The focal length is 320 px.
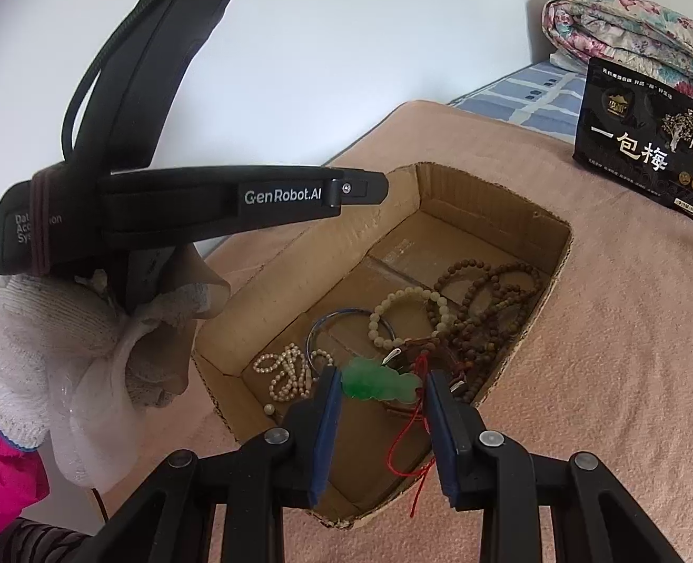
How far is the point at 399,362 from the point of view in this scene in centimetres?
22.0

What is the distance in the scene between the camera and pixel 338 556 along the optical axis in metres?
0.156

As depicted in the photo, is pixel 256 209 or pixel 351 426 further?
pixel 351 426

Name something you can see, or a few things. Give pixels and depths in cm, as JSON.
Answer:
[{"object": "cardboard box", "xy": [561, 263], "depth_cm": 18.0}]

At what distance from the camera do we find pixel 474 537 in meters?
0.142

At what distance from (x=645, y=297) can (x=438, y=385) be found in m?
0.257

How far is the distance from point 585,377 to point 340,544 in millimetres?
210

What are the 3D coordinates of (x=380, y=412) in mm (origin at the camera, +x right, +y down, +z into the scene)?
(22, 89, 209)

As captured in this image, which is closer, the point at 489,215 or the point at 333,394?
the point at 333,394

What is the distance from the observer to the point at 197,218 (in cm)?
7.6

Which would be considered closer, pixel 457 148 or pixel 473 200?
pixel 473 200

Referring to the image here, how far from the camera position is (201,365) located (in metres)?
0.205

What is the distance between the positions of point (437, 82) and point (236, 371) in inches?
23.85

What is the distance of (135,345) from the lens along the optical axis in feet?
0.343

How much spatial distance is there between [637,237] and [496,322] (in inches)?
8.42

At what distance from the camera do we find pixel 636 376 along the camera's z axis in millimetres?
165

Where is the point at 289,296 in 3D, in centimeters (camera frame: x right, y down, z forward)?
(-4.8, 1.3, 26.7)

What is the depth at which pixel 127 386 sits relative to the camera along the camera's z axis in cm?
10.5
